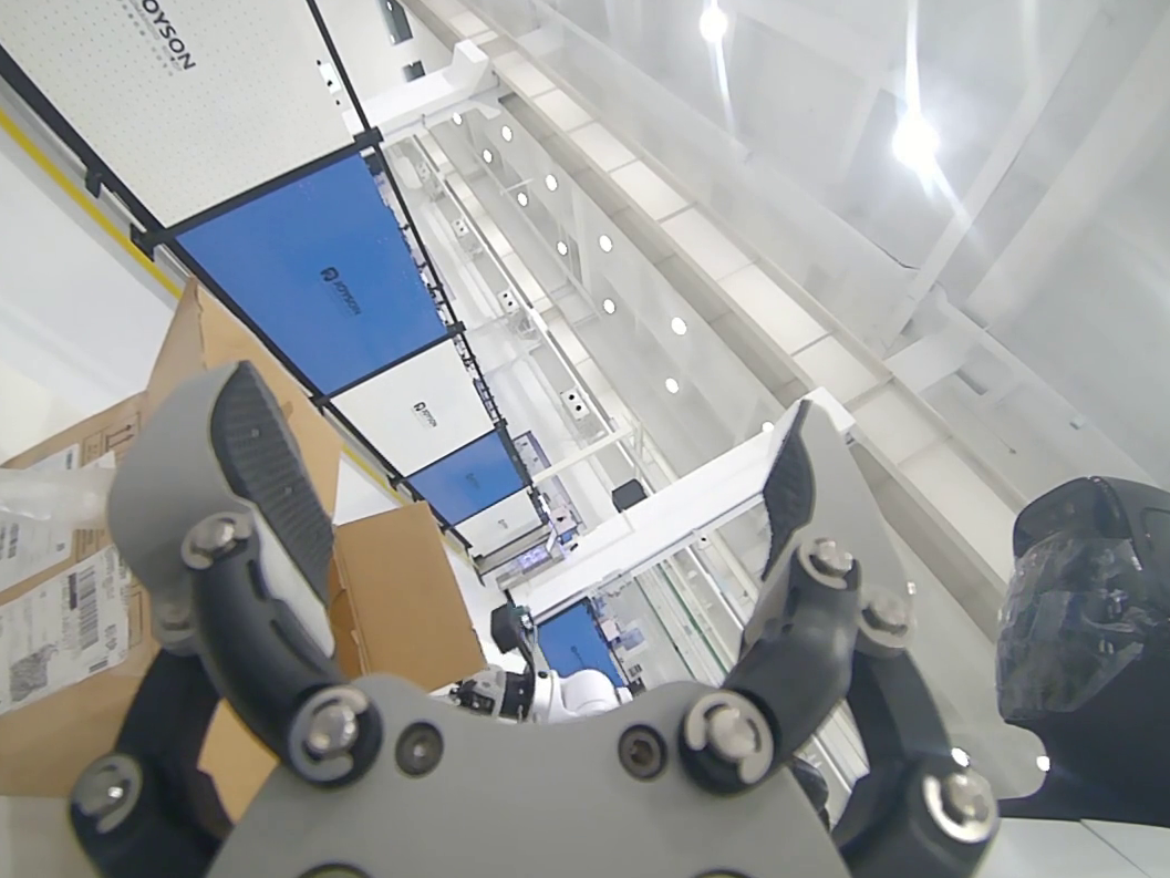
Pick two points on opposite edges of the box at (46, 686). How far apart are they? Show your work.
Real size ≈ 16.6 cm
Edges: (34, 795), (65, 534)
Size in pixels = √((65 - 34)² + (795 - 534)²) = 263 px
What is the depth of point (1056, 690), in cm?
36.0
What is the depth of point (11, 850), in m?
0.292
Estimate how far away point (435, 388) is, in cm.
404.4
